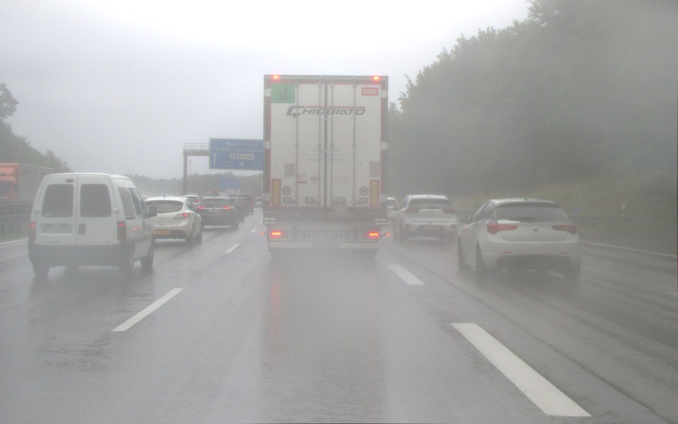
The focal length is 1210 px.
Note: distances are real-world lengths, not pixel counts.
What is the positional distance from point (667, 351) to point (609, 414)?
12.2ft

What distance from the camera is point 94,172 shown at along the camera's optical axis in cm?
2120

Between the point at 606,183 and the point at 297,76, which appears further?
the point at 606,183

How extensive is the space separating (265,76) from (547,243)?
769 centimetres

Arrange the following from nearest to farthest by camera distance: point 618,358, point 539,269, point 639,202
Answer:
point 618,358 < point 539,269 < point 639,202

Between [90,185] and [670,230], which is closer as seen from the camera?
[90,185]

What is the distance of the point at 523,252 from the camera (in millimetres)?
19961

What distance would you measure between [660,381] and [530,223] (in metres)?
10.0

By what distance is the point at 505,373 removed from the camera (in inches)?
402

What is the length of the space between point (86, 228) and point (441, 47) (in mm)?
8284

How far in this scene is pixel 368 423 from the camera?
81.7 ft

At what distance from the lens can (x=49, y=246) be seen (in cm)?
2111

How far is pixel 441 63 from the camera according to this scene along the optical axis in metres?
24.9

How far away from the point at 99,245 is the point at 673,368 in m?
12.5

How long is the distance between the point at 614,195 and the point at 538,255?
47855 mm

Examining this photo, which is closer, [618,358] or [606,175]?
[618,358]

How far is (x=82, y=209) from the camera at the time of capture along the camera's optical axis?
21.1 metres

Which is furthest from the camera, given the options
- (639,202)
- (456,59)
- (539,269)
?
(639,202)

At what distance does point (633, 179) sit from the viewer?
6772 centimetres

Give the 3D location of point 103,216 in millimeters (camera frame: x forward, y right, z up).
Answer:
(21242, -4097, -155)

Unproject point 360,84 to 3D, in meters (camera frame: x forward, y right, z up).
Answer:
(24.97, 0.49, 2.52)

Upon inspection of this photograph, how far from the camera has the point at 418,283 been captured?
20.6m

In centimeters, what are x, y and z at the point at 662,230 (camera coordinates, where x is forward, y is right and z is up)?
(5413, 1456, -100)
